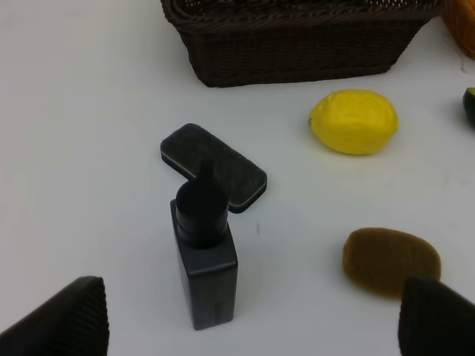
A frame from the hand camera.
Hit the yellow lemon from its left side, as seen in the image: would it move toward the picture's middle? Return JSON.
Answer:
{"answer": "no"}
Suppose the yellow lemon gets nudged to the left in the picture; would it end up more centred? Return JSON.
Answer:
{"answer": "yes"}
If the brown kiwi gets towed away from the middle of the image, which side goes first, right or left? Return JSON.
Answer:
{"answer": "right"}
